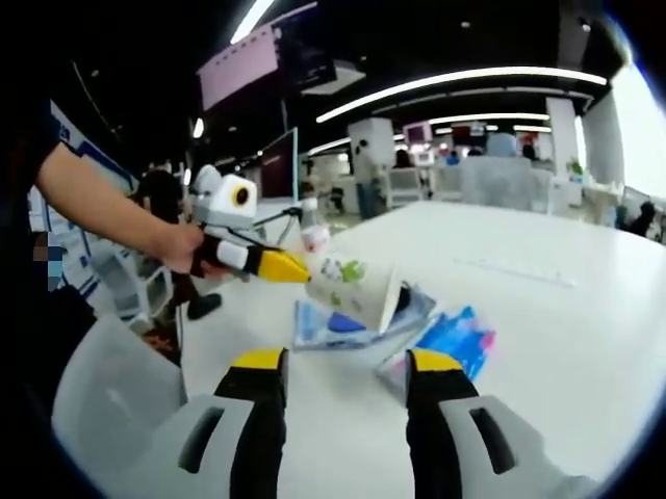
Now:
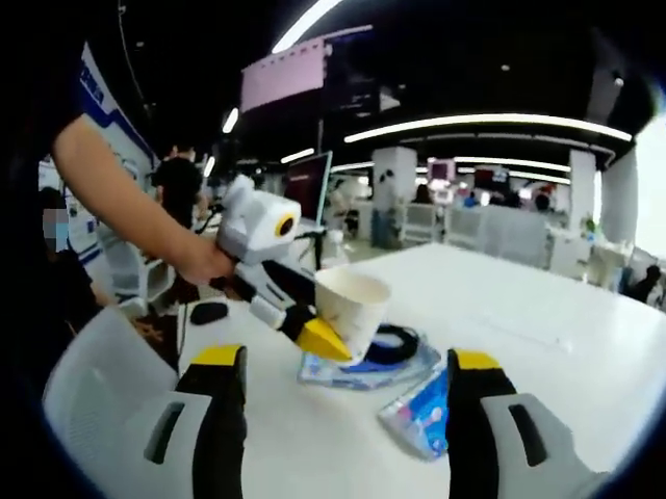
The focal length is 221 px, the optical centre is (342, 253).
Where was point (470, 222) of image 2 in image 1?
[455, 179]
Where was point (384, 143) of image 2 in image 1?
[357, 117]
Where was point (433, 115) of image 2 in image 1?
[401, 82]
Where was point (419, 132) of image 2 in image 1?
[390, 100]
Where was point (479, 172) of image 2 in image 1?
[455, 129]
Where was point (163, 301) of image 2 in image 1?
[167, 314]
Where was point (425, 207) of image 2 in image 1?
[407, 171]
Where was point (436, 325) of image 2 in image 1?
[428, 274]
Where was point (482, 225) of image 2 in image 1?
[467, 178]
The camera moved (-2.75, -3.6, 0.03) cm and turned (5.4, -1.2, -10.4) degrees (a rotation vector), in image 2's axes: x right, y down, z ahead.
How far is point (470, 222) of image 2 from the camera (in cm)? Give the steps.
In image 1: (455, 179)
Lens distortion: too large to triangulate
Depth by eye ≈ 213.2 cm
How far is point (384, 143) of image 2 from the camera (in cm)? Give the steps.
In image 1: (357, 117)
Lens distortion: too large to triangulate
Depth by eye ≈ 529.1 cm
